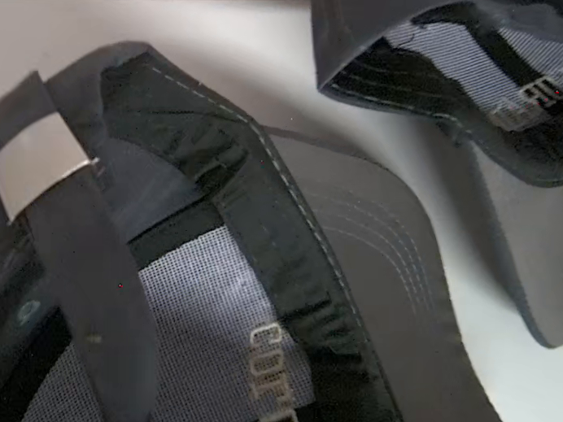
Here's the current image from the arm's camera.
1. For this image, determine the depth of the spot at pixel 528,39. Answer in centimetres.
About 31.6 centimetres.
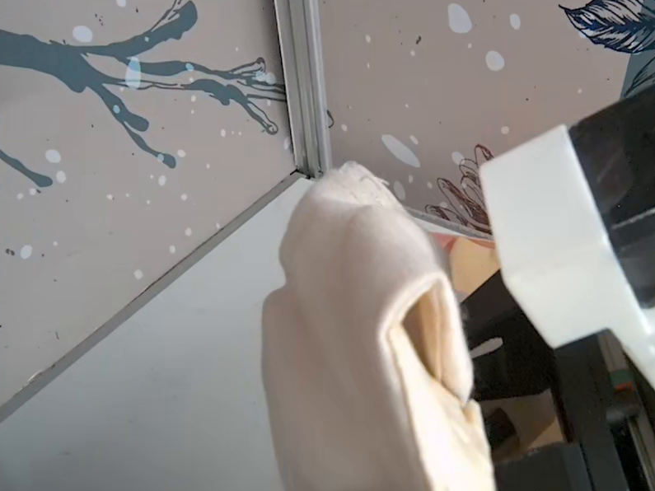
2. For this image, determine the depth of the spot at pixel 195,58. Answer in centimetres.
About 71.3 centimetres.
